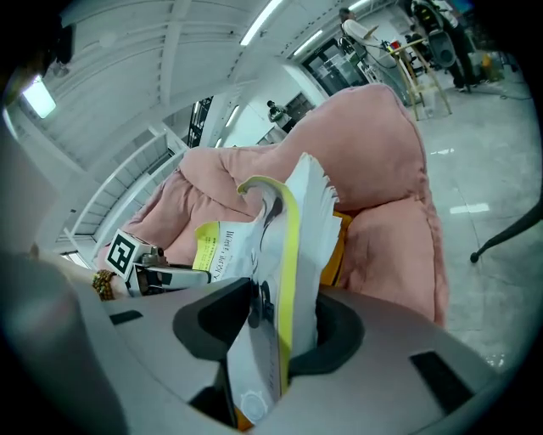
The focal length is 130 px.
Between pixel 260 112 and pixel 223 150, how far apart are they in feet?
17.046

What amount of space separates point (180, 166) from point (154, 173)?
1.355 metres

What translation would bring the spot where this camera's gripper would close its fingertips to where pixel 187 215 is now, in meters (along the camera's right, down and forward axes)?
(-0.289, -0.056, 0.313)

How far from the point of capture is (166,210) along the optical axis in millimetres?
386

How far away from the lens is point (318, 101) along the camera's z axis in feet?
10.488

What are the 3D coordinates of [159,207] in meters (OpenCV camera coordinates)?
(-0.394, -0.030, 0.378)

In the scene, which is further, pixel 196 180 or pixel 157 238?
pixel 196 180

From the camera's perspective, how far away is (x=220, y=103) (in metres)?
3.287

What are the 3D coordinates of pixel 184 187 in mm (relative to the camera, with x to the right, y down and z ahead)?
(-332, -113, 442)

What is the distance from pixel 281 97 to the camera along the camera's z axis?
3.311 metres

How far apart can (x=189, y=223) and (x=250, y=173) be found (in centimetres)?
29.5

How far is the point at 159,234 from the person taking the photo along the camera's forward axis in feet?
1.184

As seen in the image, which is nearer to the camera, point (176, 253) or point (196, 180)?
point (176, 253)

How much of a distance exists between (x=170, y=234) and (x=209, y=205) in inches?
6.97

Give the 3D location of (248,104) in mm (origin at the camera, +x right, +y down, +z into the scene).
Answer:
(-813, -4236, 3946)

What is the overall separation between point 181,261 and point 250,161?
15.51 inches

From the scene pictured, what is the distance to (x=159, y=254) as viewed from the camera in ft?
0.686

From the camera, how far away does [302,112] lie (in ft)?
11.140

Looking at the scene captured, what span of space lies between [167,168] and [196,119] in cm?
502.3

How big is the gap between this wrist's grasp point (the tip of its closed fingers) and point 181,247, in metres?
0.402

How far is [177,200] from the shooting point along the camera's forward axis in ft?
1.353

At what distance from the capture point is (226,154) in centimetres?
37.4

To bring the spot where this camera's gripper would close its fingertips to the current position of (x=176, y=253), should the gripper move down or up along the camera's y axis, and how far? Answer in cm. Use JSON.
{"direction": "down", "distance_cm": 7.5}
